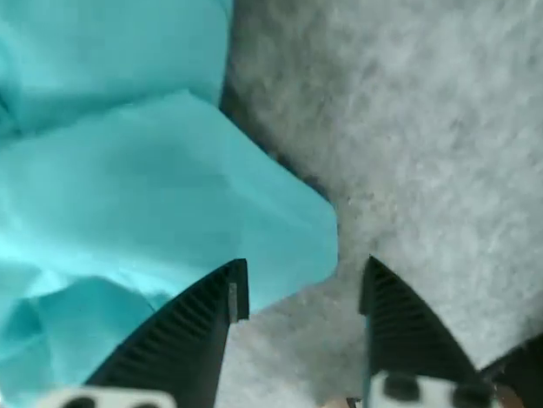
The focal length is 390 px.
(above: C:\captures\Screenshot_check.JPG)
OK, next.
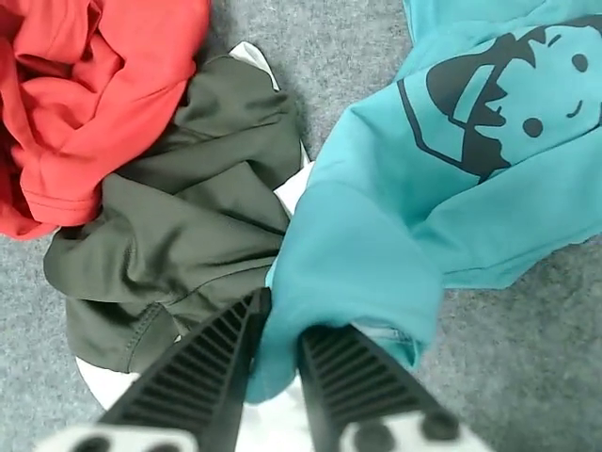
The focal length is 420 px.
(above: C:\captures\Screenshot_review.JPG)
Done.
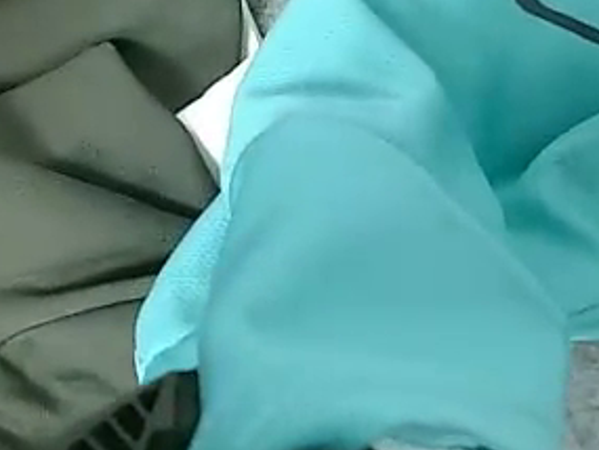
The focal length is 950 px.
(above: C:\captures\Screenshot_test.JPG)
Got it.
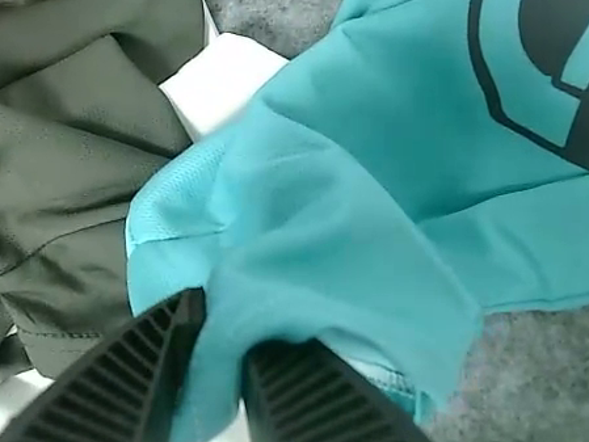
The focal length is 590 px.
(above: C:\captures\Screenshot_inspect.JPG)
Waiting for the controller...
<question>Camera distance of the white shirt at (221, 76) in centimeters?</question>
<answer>20.4 cm.</answer>
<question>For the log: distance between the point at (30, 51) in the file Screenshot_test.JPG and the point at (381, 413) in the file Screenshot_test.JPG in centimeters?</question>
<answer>15.3 cm.</answer>
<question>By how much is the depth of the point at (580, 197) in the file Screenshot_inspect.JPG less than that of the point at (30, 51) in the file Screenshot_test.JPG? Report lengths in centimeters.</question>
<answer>3.9 cm.</answer>
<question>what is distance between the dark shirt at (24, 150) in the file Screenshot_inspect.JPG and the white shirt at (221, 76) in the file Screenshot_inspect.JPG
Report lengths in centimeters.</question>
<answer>7.0 cm.</answer>
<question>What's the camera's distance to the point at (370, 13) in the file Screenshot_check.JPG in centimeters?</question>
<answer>12.9 cm.</answer>
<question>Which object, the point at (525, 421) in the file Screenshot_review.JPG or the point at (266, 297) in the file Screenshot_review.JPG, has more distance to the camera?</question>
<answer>The point at (525, 421) in the file Screenshot_review.JPG.</answer>
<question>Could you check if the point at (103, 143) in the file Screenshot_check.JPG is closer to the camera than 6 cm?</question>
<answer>Nope.</answer>
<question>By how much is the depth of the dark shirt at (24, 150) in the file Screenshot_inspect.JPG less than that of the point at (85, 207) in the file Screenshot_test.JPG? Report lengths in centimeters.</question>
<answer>3.3 cm.</answer>
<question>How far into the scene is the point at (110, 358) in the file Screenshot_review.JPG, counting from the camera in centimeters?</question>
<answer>23.3 cm.</answer>
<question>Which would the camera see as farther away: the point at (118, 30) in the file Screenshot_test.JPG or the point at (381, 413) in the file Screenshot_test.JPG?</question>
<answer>The point at (118, 30) in the file Screenshot_test.JPG.</answer>
